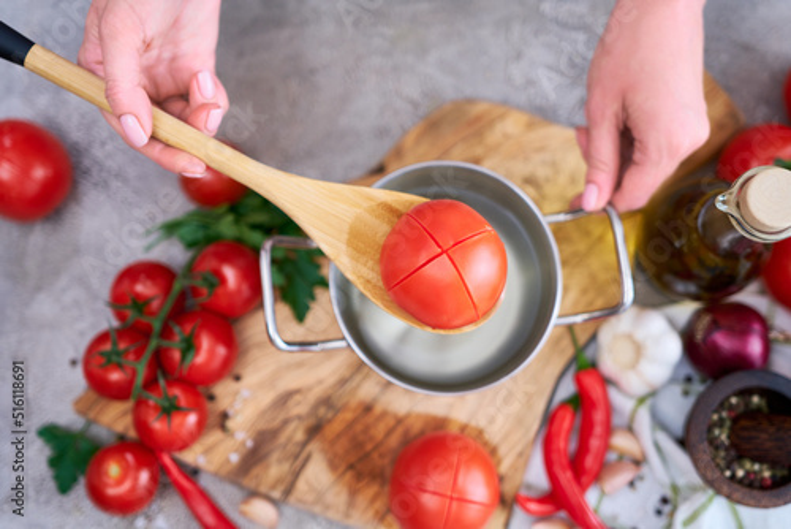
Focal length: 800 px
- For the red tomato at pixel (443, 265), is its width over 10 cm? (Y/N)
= N
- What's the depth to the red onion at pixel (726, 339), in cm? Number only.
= 52.3
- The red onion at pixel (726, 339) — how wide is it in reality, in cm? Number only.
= 5.5
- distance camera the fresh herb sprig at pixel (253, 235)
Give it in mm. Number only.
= 547
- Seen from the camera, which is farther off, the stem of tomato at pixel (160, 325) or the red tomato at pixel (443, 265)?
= stem of tomato
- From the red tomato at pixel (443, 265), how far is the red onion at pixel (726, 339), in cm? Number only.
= 22.4
